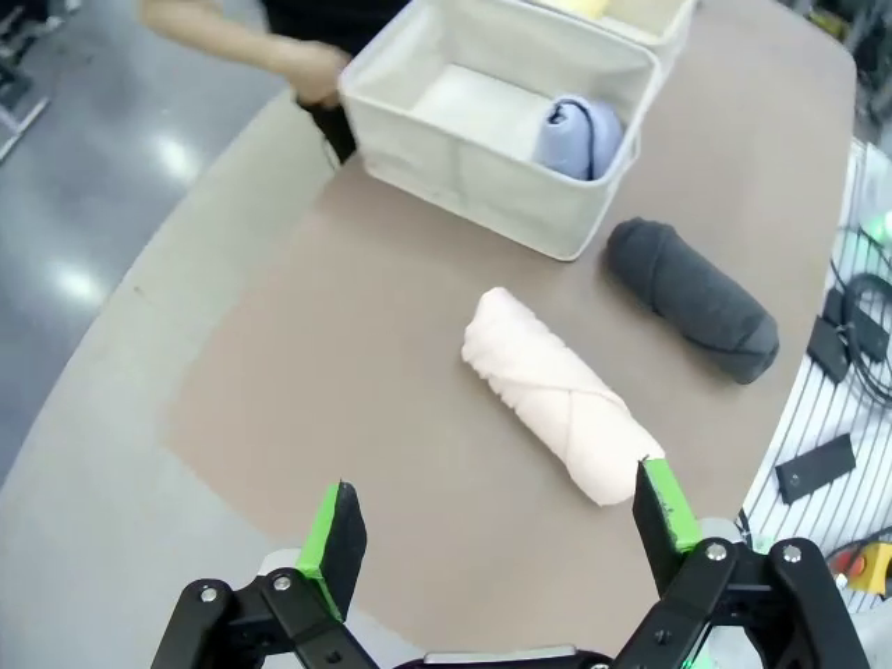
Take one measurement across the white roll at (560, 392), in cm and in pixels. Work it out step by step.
Physical size: about 7.6 cm
Edges: (526, 424), (589, 366)
Size in pixels = sqrt((589 - 526)^2 + (424 - 366)^2) = 86 px
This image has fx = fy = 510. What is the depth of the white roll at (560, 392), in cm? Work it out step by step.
Distance from the camera = focal length * physical size / size in pixels = 510 * 7.6 / 86 = 45.1 cm
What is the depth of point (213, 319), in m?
1.474
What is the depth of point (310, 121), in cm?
166.3
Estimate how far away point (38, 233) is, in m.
1.676
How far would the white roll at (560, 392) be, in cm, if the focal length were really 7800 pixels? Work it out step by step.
Distance from the camera = focal length * physical size / size in pixels = 7800 * 7.6 / 86 = 689.3 cm
